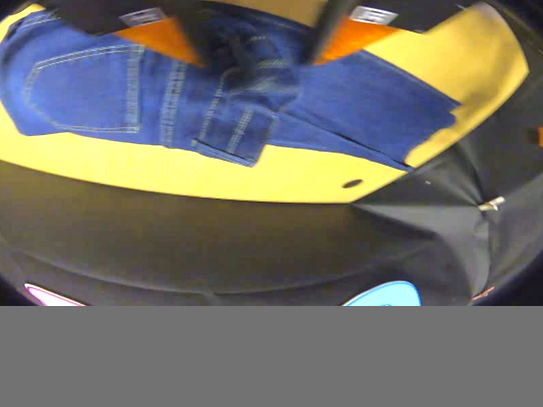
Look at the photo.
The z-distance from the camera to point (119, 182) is 32.5 centimeters.
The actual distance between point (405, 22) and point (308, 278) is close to 44.4 centimeters.
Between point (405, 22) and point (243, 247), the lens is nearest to point (405, 22).
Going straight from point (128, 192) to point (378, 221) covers 59.4 centimeters.
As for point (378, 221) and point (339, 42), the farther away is point (378, 221).
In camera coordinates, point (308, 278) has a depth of 35.1 centimeters.
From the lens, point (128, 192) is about 33.6 centimeters away.
